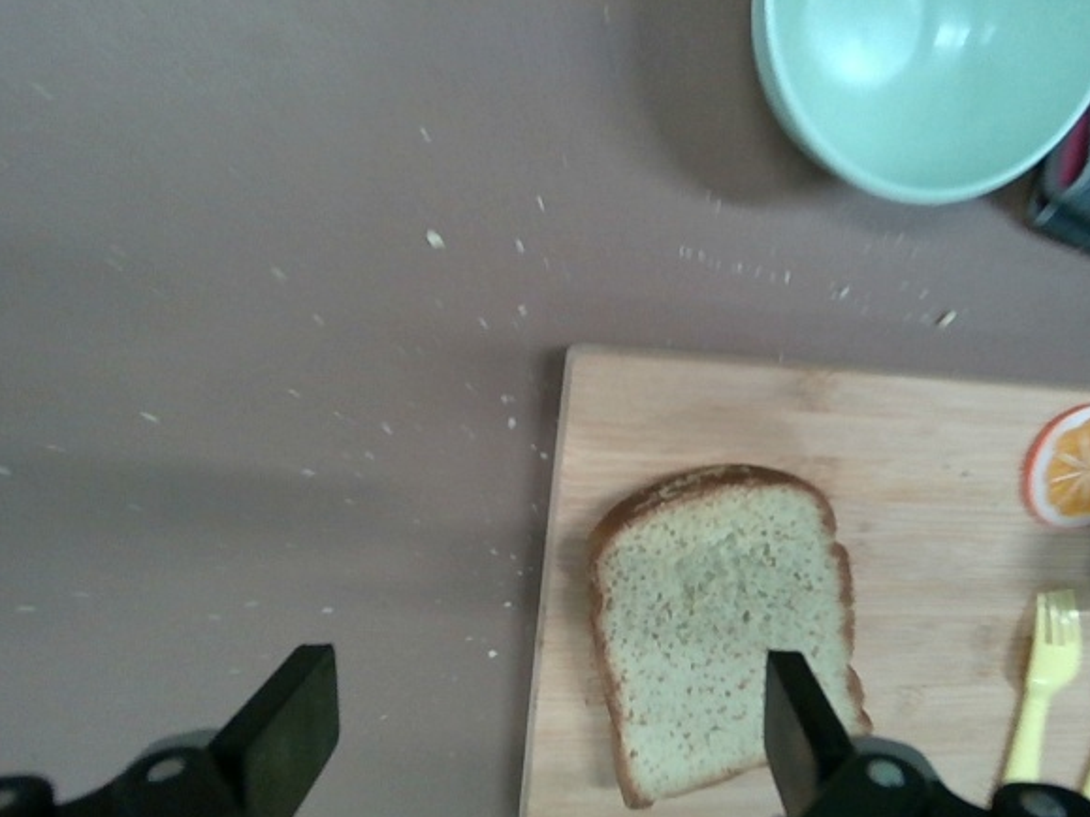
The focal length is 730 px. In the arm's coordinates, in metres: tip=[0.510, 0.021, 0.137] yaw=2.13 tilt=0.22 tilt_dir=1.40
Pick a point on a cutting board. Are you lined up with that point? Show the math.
Cutting board: pixel (915, 456)
Going straight down, the gripper lands at: (518, 465)
Error right in the picture ≈ 0.165 m
Error up in the picture ≈ -0.003 m
Picture right, in the arm's axes = (cos(yaw), sin(yaw)) = (cos(2.13), sin(2.13)) = (-0.531, 0.848)
Picture up, in the arm's axes = (-sin(yaw), cos(yaw)) = (-0.848, -0.531)
Move = error right × picture right + error up × picture up = 0.165 × (-0.531, 0.848) + (-0.003) × (-0.848, -0.531) = (-0.085, 0.142) m
New position = tip + move = (0.510, 0.021) + (-0.085, 0.142) = (0.425, 0.163) m
Distance to move = √((-0.085)² + 0.142²) = 0.165 m
Lined up (within 0.02 m)? 0.165 ≥ 0.02, so no
